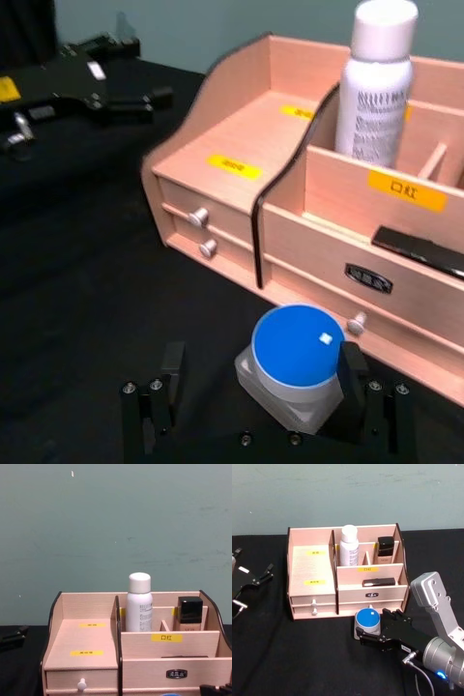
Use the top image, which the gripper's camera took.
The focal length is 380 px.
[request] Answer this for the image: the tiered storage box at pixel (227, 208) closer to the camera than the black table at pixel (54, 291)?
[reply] yes
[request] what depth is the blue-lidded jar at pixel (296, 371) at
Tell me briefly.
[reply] The depth is 0.203 m.
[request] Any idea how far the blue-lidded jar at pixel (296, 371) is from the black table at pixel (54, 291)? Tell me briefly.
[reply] 0.233 m or so.
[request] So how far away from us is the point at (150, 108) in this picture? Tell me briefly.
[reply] It's roughly 0.333 m from the lens.
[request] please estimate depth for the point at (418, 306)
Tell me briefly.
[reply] Its depth is about 0.215 m.
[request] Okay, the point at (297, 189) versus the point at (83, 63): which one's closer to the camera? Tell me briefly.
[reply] Should be the point at (297, 189).
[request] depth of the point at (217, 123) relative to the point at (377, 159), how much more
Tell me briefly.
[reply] 0.094 m.
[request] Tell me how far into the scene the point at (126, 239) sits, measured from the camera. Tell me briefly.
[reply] It's 0.375 m away.
